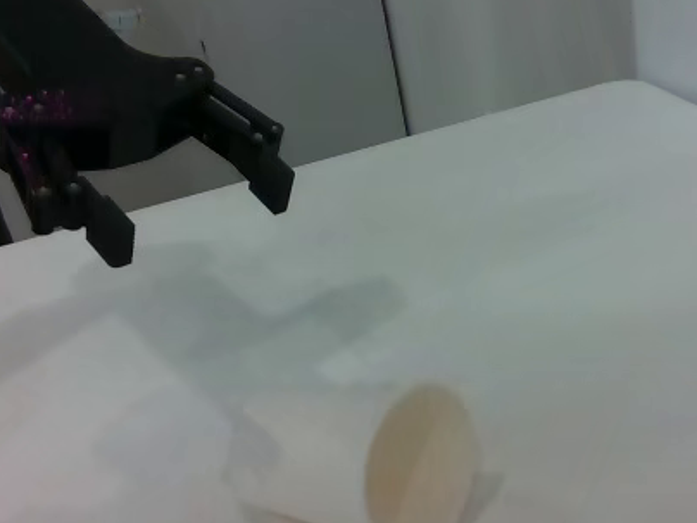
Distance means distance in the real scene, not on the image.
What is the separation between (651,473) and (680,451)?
20 mm

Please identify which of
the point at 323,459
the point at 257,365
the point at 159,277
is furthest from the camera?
the point at 159,277

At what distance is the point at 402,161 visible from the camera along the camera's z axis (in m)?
0.804

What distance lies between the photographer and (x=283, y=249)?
700 millimetres

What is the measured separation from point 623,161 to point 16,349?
422mm

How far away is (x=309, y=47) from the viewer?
1.646 m

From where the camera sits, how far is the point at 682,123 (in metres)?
0.779

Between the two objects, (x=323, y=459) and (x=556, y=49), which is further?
(x=556, y=49)

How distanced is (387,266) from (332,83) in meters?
1.066

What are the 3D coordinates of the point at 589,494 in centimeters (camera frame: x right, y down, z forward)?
(10.2, 9.9, 43.6)

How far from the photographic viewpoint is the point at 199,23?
5.263 feet

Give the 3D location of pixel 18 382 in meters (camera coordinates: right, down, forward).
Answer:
(-0.184, 0.068, 0.603)

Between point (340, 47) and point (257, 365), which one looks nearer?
point (257, 365)

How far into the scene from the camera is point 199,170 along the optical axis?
1699 millimetres

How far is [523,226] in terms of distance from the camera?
669 mm

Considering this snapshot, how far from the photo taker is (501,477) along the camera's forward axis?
45.5 cm

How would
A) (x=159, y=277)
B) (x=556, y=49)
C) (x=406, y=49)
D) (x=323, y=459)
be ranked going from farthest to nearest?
(x=406, y=49)
(x=556, y=49)
(x=159, y=277)
(x=323, y=459)

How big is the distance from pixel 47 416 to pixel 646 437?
1.016 ft

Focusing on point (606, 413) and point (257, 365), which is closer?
point (606, 413)

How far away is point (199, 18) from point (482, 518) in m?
1.291

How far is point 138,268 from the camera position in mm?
711

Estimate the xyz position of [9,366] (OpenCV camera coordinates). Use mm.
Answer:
(-195, 61, 621)

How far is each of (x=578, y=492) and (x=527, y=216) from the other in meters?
0.275
